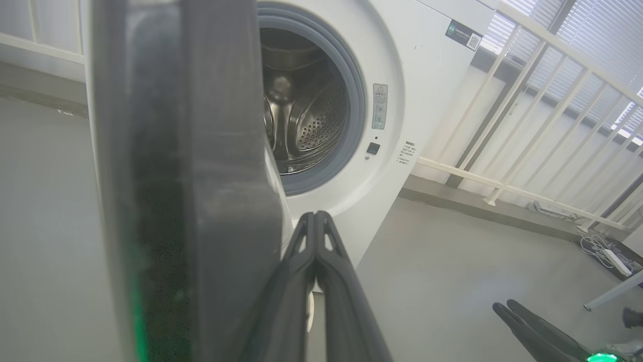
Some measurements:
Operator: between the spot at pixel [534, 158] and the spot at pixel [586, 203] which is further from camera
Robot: The spot at pixel [586, 203]
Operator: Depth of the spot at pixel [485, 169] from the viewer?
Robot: 1.49 meters
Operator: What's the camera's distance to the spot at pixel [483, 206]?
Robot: 1.49 meters
